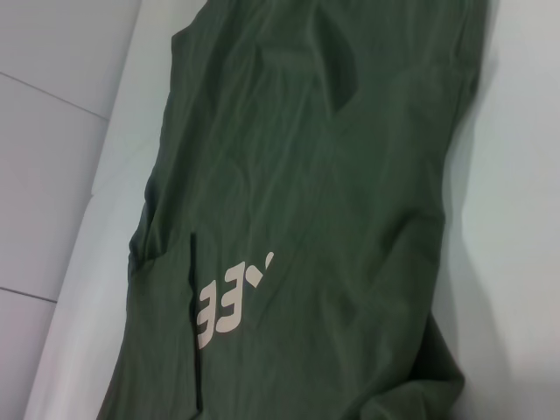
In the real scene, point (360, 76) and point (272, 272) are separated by 14.8cm, point to point.
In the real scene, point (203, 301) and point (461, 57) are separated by 28.1cm, point to point.
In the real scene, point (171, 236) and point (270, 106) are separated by 18.4cm, point to point.
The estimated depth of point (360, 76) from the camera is 36.3cm.
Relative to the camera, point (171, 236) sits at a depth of 56.1cm.
